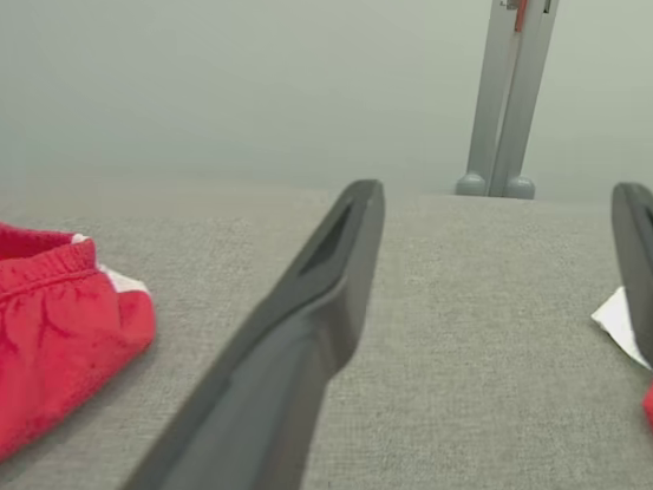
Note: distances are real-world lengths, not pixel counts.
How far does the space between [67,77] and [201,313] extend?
0.507 meters

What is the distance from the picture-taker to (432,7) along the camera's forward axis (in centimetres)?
63.8

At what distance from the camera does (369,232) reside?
0.096 m

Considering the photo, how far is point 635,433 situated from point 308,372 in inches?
9.31

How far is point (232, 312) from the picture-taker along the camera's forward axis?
331 mm

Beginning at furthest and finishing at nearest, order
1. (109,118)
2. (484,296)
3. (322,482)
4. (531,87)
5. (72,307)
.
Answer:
(109,118) > (531,87) > (484,296) > (72,307) > (322,482)

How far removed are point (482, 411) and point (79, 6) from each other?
625 millimetres

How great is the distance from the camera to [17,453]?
10.51 inches

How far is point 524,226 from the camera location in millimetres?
413

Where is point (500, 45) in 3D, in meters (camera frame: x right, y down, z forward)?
(0.204, -0.241, 0.654)

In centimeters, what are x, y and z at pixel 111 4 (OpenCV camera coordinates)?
(-23.1, -26.3, 67.2)

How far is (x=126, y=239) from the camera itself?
39.5 cm

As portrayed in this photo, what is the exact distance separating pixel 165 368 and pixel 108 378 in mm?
26

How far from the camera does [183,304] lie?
0.337 m

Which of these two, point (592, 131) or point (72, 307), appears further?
point (592, 131)

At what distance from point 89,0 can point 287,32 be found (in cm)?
20.8

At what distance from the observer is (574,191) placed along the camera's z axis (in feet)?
2.490

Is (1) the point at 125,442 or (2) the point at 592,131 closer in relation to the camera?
(1) the point at 125,442

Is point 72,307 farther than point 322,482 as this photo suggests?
Yes

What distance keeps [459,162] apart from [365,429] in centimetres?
54.0

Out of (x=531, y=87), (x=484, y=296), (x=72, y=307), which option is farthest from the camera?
(x=531, y=87)

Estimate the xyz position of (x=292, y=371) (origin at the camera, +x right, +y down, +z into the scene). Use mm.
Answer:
(-4, 15, 76)

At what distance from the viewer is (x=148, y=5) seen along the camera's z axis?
0.668m
